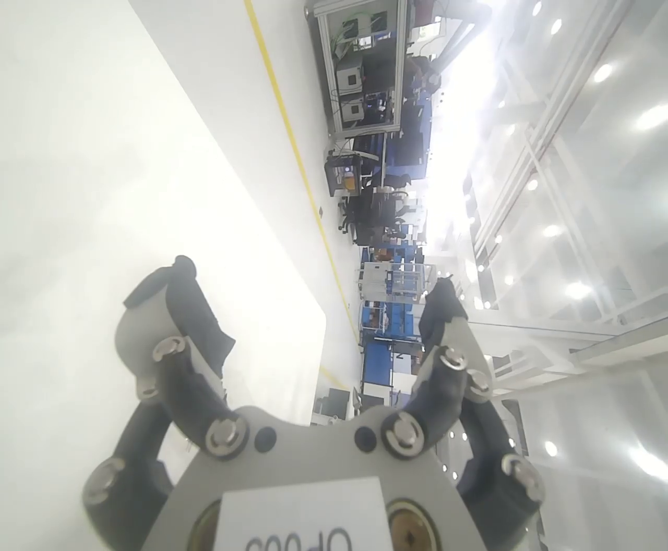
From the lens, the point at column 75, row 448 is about 7.5 inches away.
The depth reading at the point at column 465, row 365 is 3.1 inches.
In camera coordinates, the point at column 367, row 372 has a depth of 246.2 inches.
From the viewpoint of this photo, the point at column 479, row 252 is 251.4 inches away.
